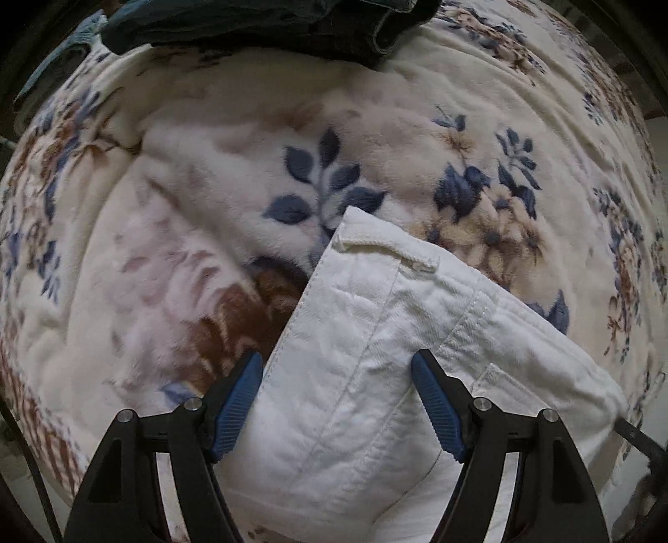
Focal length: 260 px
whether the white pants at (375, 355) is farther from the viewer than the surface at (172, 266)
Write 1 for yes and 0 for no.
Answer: 0
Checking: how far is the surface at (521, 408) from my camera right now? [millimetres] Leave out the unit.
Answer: 128
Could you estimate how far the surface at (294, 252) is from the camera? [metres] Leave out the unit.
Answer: 0.153
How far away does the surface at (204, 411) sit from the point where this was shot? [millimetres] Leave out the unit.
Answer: 72
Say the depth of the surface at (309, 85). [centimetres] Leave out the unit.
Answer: 15.8
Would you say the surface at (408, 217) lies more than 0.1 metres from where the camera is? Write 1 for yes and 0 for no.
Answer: 1
